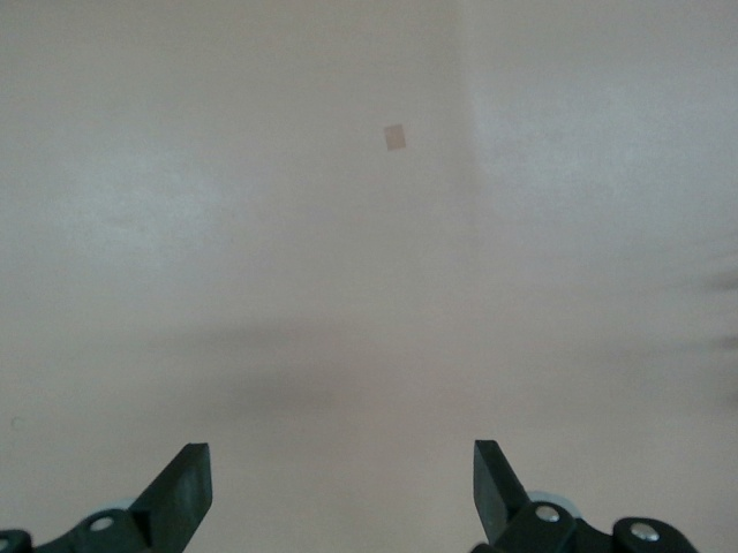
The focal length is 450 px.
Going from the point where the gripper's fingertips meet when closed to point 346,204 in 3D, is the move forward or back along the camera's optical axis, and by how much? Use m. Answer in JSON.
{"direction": "forward", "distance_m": 0.412}

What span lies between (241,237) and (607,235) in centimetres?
46.7

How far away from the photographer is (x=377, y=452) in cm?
60.7

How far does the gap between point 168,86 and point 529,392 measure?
0.617 metres

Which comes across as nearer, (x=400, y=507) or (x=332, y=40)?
(x=332, y=40)

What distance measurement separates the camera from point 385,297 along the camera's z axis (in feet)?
1.917

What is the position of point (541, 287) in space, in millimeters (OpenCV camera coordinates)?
(214, 8, 566)

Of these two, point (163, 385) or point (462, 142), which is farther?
point (163, 385)

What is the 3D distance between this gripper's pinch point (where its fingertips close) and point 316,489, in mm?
514

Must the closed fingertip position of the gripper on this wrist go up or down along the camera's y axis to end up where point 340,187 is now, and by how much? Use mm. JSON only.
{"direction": "up", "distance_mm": 183}

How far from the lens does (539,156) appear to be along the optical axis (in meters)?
0.549

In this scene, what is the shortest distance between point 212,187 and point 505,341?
0.433 m

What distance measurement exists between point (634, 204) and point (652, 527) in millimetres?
542

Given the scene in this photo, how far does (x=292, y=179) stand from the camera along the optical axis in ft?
1.897

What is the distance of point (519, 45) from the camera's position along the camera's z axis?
21.14 inches

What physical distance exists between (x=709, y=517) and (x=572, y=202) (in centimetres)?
44.9

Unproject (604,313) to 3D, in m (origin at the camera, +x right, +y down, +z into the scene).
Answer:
(0.294, 0.041, 0.562)

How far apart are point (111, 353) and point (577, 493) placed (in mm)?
666

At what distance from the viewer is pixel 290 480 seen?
62.2 cm

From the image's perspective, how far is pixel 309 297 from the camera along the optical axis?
23.34 inches

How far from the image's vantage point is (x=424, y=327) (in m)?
0.584

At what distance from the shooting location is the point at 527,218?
55.9 cm

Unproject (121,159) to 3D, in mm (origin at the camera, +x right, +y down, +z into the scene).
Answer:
(-337, -164, 595)

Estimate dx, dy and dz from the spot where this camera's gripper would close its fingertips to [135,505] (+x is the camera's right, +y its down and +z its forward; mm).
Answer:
(-51, -5, -50)

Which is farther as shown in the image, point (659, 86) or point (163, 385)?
point (163, 385)
